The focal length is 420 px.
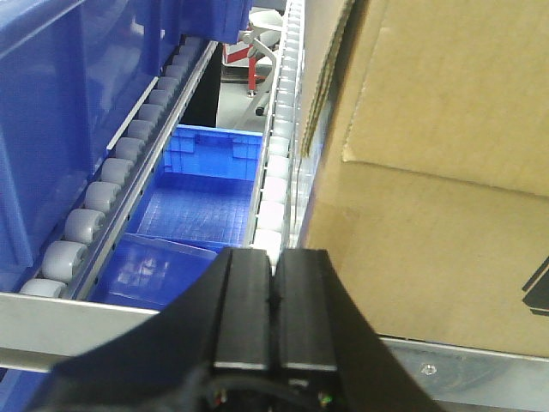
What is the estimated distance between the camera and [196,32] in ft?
2.161

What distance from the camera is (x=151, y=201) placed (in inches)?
41.90

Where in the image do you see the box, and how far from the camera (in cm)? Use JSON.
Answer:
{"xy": [437, 188], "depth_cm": 17.6}

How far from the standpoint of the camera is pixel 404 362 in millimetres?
252

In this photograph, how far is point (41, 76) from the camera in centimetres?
25.7

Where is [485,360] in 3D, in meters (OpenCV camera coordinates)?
(0.132, 0.103, 0.255)

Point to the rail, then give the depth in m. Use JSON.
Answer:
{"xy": [480, 372], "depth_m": 0.260}

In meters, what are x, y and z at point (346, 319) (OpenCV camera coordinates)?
(0.016, 0.026, 0.082)

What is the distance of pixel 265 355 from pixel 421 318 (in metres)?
0.189

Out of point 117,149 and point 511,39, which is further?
point 117,149

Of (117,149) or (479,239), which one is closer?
(479,239)

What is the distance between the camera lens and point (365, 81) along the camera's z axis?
15.0 cm

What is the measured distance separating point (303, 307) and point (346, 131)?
0.307 ft

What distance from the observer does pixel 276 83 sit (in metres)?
0.525

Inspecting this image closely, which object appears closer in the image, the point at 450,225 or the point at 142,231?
the point at 450,225

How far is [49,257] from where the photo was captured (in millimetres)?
318

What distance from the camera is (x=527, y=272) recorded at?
209mm

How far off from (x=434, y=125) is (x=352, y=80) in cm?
3.5

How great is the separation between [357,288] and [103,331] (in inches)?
6.37
